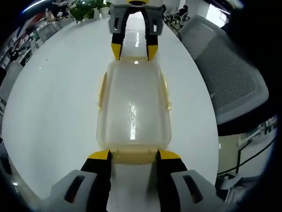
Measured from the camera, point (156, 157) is 102 mm away.
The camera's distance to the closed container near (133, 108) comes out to 145 mm.
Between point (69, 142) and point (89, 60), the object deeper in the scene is point (89, 60).
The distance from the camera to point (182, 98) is 167 mm.
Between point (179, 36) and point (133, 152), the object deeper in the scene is point (179, 36).
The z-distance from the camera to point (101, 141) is 124 mm.
